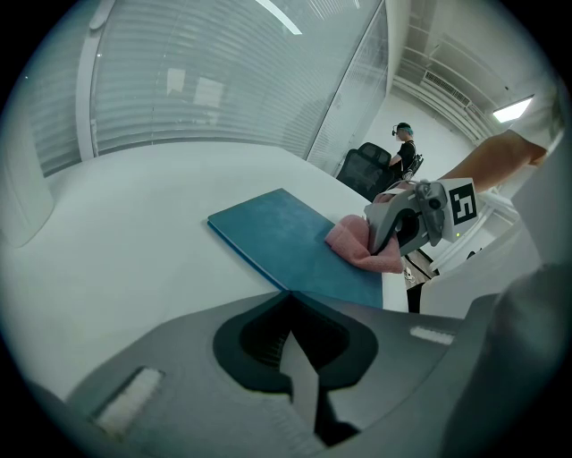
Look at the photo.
Point (366, 258) appears at a camera distance of 0.157 m.
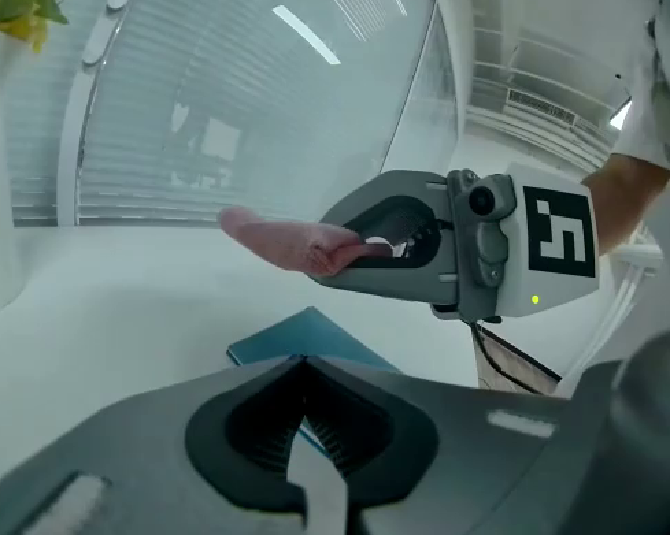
Point (284, 141) appears at a camera distance of 0.482 m.
